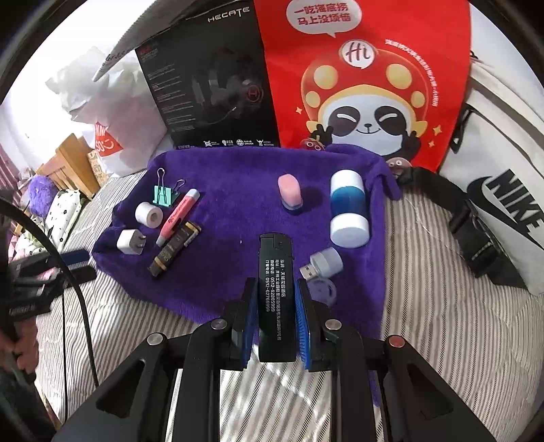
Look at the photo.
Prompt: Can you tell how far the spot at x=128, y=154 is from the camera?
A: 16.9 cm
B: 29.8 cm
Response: B: 29.8 cm

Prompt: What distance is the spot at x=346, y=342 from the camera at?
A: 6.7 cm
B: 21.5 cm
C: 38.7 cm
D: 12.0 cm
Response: A: 6.7 cm

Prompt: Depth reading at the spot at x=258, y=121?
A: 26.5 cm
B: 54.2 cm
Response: A: 26.5 cm

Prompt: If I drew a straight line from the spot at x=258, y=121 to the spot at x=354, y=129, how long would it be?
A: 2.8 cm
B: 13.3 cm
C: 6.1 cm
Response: B: 13.3 cm

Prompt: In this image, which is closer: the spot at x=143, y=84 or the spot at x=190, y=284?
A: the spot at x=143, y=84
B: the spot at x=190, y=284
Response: B: the spot at x=190, y=284

